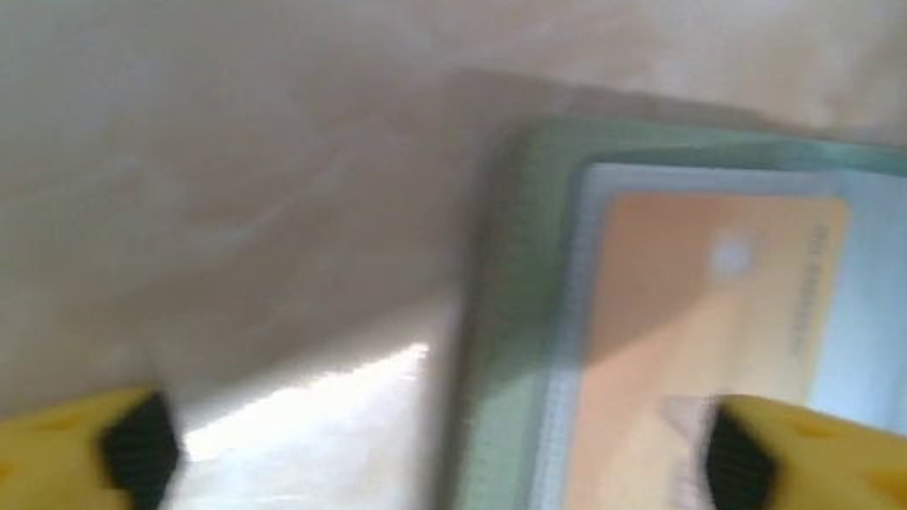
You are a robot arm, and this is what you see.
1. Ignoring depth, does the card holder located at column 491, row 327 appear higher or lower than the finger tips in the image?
higher
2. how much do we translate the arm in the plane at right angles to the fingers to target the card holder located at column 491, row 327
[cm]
right: 0.9 cm, up: 0.1 cm
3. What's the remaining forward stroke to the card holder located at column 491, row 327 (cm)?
2.0 cm
